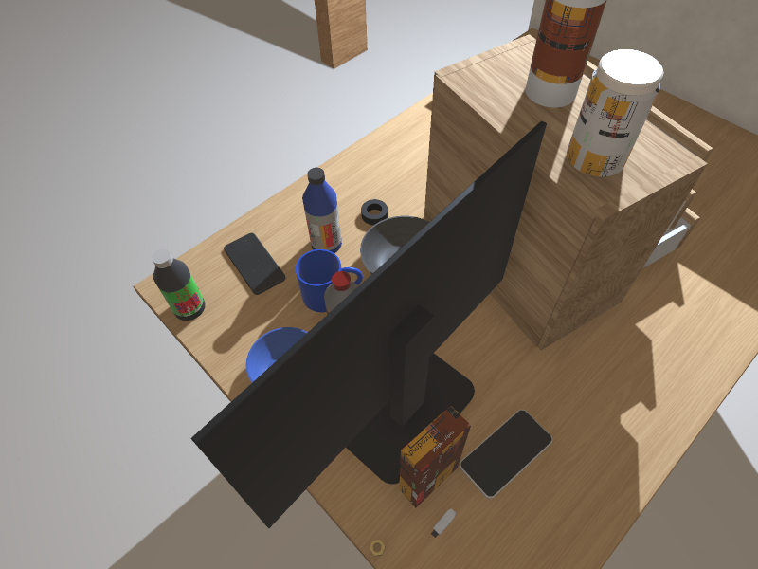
(1) Looking at this photo, is the bottle at pixel [177, 285] farther from the camera than the plug at pixel [443, 523]?
Solution: yes
(2) By how much does the camera's distance to point [719, 486] exceed its distance to the jar at pixel [614, 112]? Use a full sentence.
Solution: From the camera, point [719, 486] is more distant than the jar at pixel [614, 112] by 41.2 in.
(3) What distance separates point [258, 273] from the camera? Use a full sentence.
Solution: The camera sees point [258, 273] at a depth of 41.9 in.
(4) What's the camera's distance to the phone at pixel [254, 264]? Use a full sentence.
Solution: From the lens, the phone at pixel [254, 264] is about 42.5 in away.
